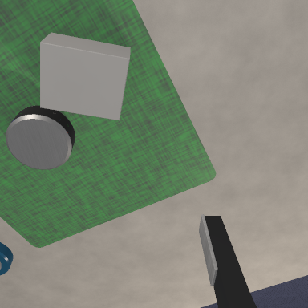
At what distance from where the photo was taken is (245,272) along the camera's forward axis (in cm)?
60.3

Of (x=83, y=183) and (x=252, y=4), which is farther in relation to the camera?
(x=83, y=183)

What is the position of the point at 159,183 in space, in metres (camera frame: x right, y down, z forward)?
(0.009, 0.047, 0.464)

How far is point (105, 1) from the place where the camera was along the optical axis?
0.317 metres

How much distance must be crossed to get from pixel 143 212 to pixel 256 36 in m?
0.312

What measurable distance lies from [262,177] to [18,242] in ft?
1.437

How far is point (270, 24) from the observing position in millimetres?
342

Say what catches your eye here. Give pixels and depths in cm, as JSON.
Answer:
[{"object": "can", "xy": [40, 138], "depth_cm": 36.7}, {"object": "box", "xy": [83, 75], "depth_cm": 31.3}]

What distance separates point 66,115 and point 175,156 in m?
0.167

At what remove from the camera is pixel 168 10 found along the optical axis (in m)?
0.327

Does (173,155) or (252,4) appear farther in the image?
(173,155)

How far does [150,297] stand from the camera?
0.641 m

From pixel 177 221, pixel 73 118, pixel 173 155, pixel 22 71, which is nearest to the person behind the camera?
pixel 22 71

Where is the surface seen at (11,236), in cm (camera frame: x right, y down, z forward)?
(-25.6, 14.8, 51.4)

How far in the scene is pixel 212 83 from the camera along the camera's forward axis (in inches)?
14.86

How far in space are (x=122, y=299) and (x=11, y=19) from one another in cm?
57.6

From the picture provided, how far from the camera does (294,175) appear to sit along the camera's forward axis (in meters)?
0.468

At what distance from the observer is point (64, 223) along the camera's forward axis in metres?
0.502
